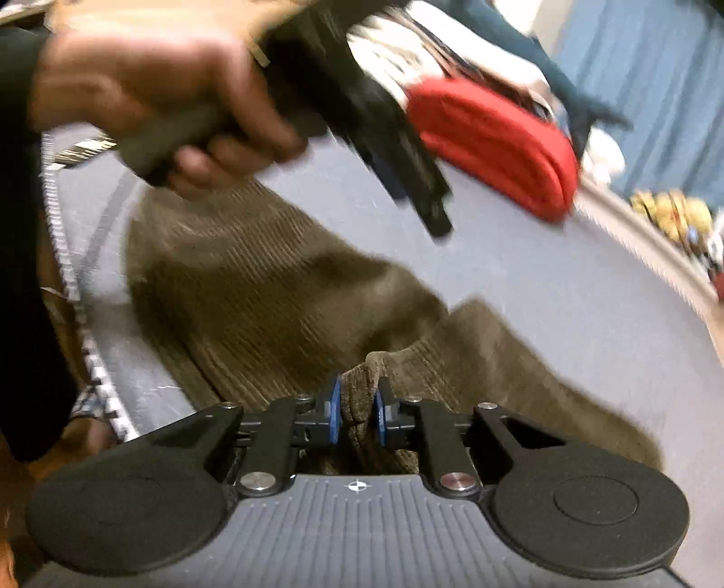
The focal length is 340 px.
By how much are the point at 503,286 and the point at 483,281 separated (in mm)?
36

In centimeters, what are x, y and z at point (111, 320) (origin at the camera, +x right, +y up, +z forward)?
(-20.7, -1.3, 22.7)

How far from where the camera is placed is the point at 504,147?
81.3cm

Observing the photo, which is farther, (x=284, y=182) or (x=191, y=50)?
(x=284, y=182)

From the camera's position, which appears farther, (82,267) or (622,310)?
(622,310)

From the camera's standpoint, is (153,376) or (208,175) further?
(153,376)

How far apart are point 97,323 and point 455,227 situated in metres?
0.564

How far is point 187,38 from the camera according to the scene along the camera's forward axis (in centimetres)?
11.7

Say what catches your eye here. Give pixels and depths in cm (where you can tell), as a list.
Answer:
- grey mattress [566, 290]: 54.8 cm
- olive corduroy pants [254, 299]

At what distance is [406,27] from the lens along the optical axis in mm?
878

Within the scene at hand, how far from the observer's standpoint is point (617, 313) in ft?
1.808

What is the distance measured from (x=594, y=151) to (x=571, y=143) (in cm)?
44.1

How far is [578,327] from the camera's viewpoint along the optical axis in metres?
0.463

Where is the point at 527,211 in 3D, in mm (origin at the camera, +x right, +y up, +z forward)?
(468, 263, 841)

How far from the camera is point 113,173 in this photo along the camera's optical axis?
1.356 feet

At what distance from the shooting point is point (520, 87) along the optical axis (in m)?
0.795

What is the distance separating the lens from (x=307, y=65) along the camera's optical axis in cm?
13.6

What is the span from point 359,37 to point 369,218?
956mm
